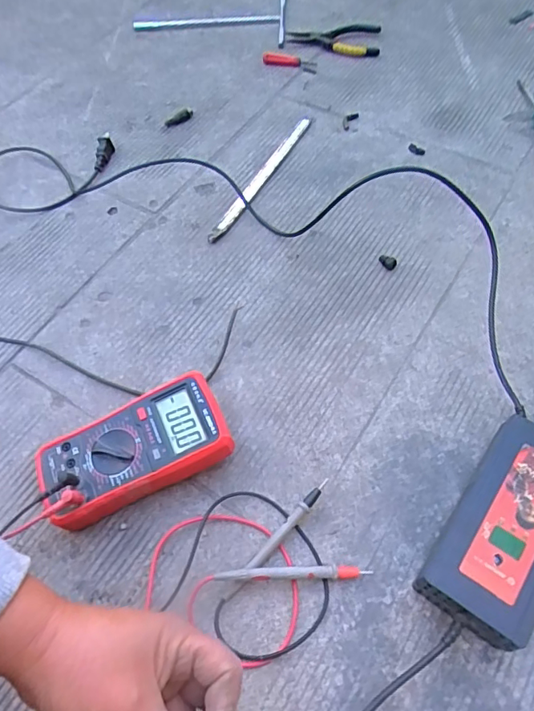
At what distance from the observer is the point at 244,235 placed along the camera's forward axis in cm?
65.9

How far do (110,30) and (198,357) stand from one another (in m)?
0.666

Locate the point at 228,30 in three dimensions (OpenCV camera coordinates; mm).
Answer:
(-71, -594, 918)

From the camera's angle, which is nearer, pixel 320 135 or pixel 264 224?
pixel 264 224

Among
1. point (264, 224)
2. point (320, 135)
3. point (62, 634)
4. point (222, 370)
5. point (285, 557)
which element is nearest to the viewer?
point (62, 634)

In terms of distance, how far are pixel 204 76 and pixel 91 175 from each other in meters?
0.285

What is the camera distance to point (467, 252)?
0.634 meters

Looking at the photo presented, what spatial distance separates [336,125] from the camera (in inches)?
30.30

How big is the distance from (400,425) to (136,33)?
81.6 centimetres

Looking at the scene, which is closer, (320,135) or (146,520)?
(146,520)

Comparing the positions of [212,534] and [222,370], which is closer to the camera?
[212,534]

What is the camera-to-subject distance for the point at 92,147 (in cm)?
72.8

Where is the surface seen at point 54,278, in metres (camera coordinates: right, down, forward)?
(-0.269, -0.098, 0.636)

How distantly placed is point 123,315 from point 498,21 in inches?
34.11

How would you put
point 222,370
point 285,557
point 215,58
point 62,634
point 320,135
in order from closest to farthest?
1. point 62,634
2. point 285,557
3. point 222,370
4. point 320,135
5. point 215,58

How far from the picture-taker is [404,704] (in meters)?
0.398

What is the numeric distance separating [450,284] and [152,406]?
0.380m

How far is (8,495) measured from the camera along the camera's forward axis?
1.647 ft

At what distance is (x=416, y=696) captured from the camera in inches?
15.77

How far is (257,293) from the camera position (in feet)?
2.016

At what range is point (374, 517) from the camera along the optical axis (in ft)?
1.550

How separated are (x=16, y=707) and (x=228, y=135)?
2.393 ft

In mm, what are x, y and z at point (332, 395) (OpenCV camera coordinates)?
(70, 43, 540)
